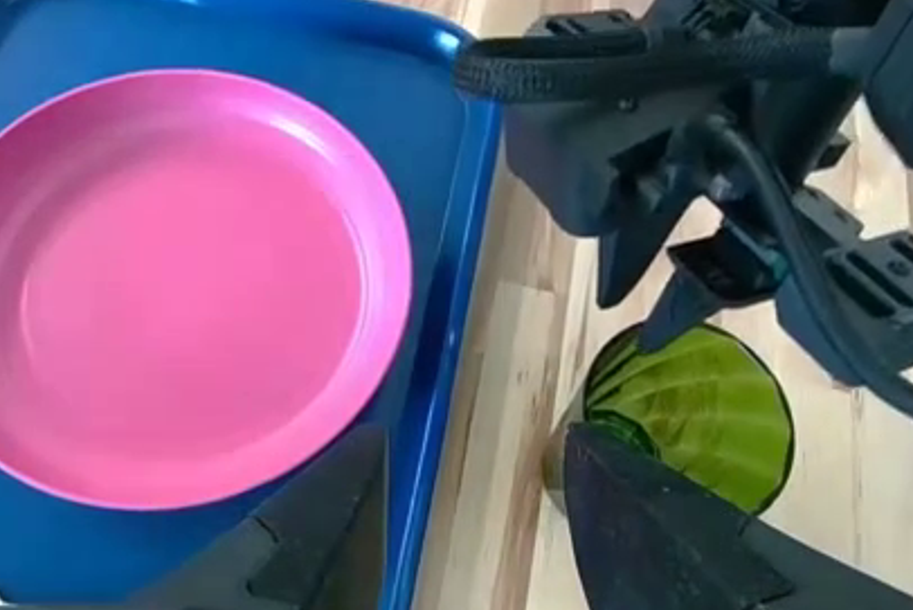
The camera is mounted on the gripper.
Operator: How far forward of the tool tip is the pink plate @ (156, 280), along the tool axis? (in centimeters)
Robot: Approx. 29.6cm.
Operator: So is the pink plate @ (156, 280) left of the fingers, or right of them?
Robot: For the pink plate @ (156, 280), it's left.
